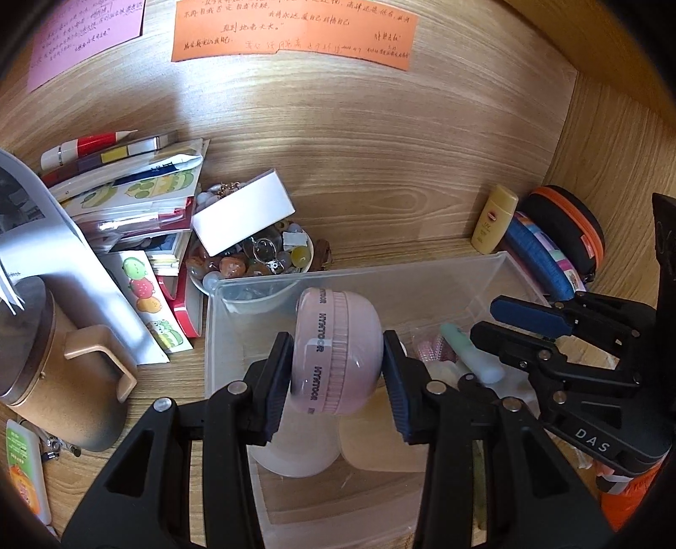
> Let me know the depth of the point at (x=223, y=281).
15.5cm
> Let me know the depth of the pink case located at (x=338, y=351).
9.3cm
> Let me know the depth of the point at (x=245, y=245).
18.7cm
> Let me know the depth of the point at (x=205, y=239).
16.8cm
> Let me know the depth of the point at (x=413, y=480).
13.6cm
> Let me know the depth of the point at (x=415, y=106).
21.3cm
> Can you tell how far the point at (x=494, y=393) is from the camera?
12.1cm
